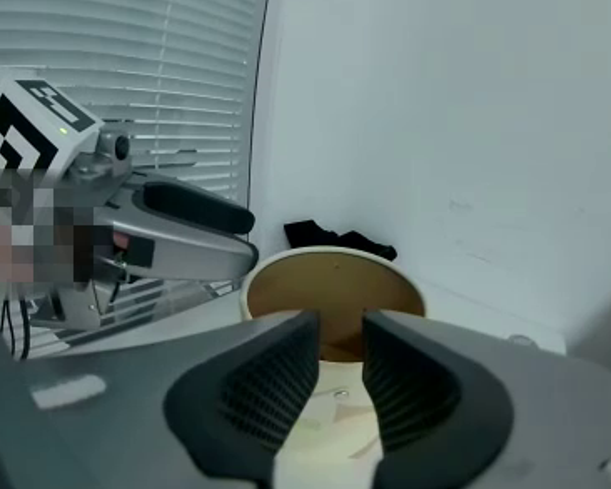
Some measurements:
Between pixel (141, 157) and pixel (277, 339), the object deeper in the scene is pixel (141, 157).
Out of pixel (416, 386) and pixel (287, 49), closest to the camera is pixel (416, 386).
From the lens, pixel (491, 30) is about 30.1 cm away.
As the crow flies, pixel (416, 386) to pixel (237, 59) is 48.6 cm.
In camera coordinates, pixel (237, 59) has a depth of 35.9 cm.
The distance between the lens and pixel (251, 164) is 44.7 cm.
